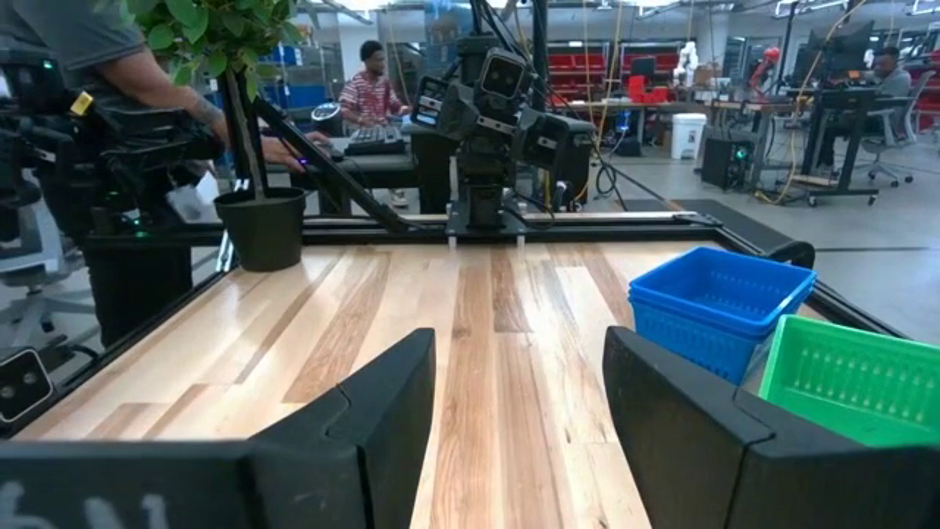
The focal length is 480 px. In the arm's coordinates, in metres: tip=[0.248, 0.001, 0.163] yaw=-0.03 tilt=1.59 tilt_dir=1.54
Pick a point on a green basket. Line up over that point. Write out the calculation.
Green basket: at (849, 376)
Going straight down, the gripper lands: below the picture
Offset right in the picture ≈ 0.287 m
Offset up in the picture ≈ 0.231 m
Picture right, in the arm's axes = (cos(yaw), sin(yaw)) = (cos(-0.03), sin(-0.03)) = (1.000, -0.030)
Picture up, in the arm's axes = (-sin(yaw), cos(yaw)) = (0.030, 1.000)
Move = offset right * picture right + offset up * picture up = 0.287 * (1.000, -0.030) + 0.231 * (0.030, 1.000) = (0.294, 0.222) m
New position = tip + move = (0.248, 0.001) + (0.294, 0.222) = (0.542, 0.223) m
Distance to move = sqrt(0.294^2 + 0.222^2) = 0.368 m
Lined up already (within 0.02 m)? 0.368 >= 0.02, so no
